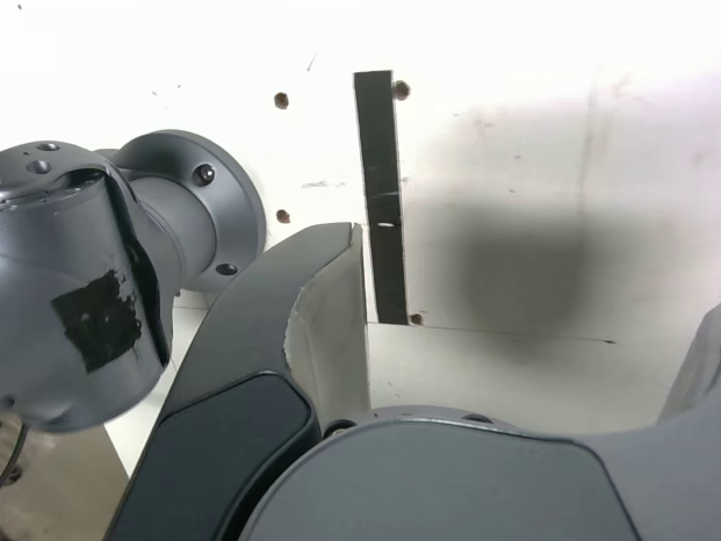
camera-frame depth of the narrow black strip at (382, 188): 0.25m
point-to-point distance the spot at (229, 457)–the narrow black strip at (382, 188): 0.20m
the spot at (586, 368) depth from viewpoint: 0.27m
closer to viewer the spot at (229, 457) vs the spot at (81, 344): The spot at (229, 457)
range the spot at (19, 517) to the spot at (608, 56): 3.20m
